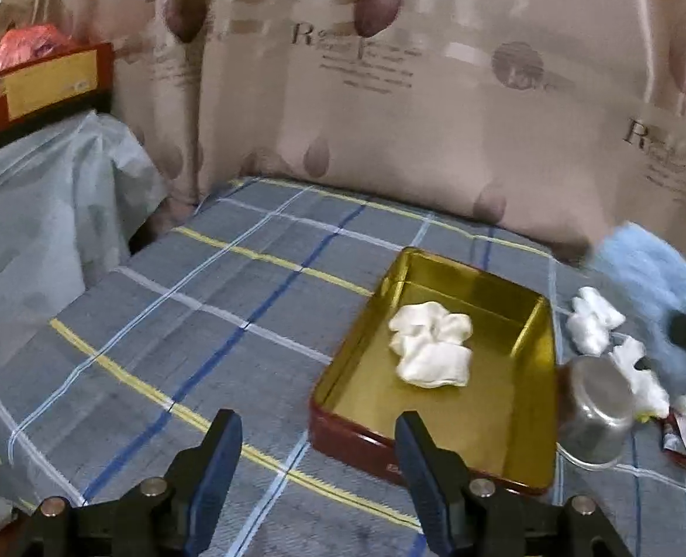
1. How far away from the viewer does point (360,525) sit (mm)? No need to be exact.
Roughly 190 mm.
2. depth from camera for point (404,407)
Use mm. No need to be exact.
It's about 272 mm away.
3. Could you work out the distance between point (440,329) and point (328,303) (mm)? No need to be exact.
Around 118 mm, point to point.
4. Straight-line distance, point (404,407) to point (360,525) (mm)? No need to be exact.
roughly 105 mm
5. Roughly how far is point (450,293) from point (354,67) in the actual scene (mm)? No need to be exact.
Just about 342 mm.
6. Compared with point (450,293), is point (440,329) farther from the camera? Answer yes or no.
no
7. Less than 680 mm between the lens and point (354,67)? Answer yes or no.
yes
